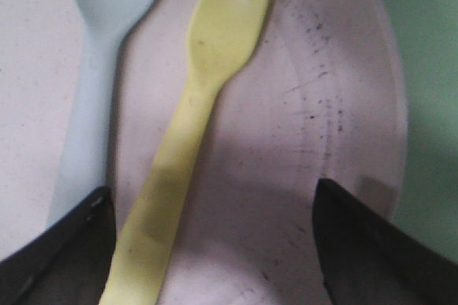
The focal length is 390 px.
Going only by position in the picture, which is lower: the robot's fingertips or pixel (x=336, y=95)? the robot's fingertips
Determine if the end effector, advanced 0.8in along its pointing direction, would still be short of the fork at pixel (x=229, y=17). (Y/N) Y
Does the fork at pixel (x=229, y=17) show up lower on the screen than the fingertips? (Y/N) N
